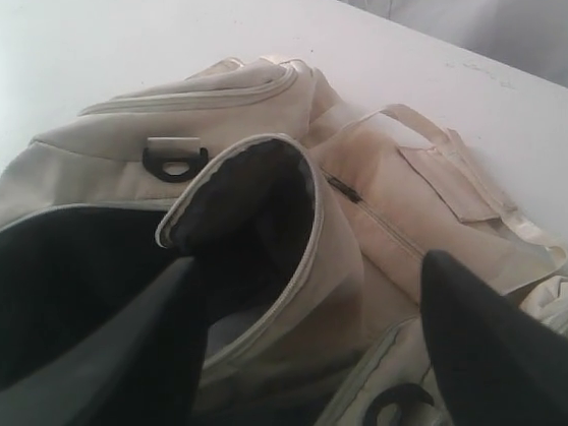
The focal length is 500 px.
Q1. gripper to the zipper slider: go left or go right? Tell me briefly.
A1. It's right for the zipper slider.

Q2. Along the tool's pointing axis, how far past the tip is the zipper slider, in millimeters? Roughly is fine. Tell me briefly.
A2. That'd be 357mm.

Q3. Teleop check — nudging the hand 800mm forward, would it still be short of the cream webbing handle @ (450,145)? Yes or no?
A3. No.

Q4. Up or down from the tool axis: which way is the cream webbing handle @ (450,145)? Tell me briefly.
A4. Shift down.

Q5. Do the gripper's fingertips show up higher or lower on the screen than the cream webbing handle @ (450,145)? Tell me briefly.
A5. The gripper's fingertips are lower in the photo.

